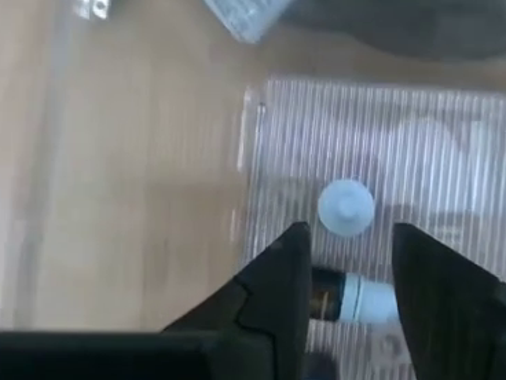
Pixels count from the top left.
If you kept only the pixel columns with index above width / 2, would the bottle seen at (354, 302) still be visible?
yes
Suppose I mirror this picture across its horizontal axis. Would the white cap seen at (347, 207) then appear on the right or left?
right
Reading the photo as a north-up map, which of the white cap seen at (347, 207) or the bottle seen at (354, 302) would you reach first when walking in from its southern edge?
the bottle
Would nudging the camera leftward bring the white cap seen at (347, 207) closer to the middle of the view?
no
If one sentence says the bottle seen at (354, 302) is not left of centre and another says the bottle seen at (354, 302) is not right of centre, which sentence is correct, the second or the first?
the first
